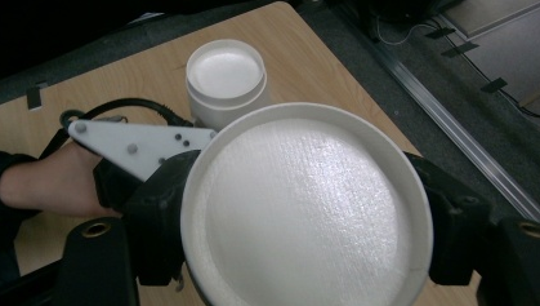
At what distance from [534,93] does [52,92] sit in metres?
1.90

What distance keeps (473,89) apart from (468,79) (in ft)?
0.20

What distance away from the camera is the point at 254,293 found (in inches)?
2.71

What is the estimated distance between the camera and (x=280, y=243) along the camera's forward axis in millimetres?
73

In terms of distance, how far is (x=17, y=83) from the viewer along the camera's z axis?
1.12 meters

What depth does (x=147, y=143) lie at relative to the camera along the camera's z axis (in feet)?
0.58

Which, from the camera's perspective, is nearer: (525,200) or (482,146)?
(525,200)

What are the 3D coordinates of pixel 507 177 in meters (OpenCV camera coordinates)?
(0.993, 0.103, 1.163)

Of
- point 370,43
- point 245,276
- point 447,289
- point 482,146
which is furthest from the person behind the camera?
point 370,43

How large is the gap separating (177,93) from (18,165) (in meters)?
0.28

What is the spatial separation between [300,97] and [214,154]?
0.44m

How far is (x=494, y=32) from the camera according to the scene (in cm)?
152.9

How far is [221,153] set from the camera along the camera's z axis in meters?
0.08

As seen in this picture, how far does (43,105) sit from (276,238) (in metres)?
0.57

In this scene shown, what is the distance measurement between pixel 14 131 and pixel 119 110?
0.543 ft

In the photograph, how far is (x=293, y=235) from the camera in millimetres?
73

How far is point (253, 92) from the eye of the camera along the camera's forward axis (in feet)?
0.70

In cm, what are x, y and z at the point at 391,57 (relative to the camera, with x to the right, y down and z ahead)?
(61.5, -48.5, 141.7)

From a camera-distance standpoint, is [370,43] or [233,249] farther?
[370,43]

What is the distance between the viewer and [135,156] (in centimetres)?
17.2

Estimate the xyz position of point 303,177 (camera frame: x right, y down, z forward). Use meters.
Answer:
(0.009, 0.007, 0.079)

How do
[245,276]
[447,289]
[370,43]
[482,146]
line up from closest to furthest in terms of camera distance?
[245,276], [447,289], [482,146], [370,43]

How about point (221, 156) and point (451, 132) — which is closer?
point (221, 156)
